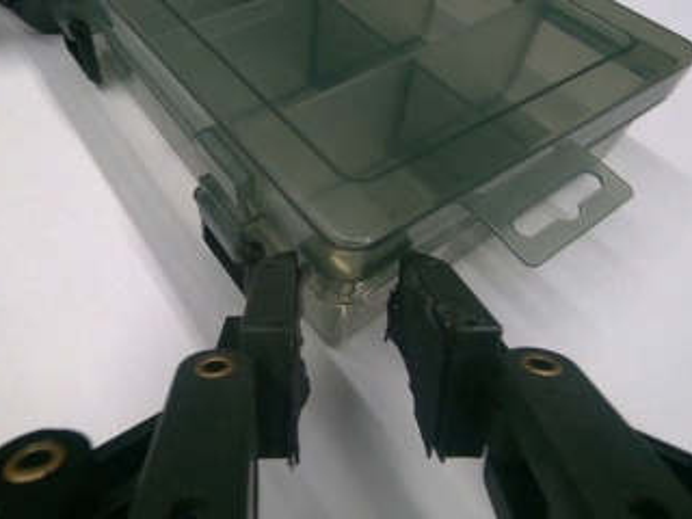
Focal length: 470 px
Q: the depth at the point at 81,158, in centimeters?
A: 16.2
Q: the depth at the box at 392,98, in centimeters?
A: 12.9
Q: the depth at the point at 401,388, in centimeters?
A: 12.9
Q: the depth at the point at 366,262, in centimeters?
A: 10.2
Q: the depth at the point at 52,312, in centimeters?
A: 12.9
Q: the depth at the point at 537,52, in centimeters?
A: 15.9
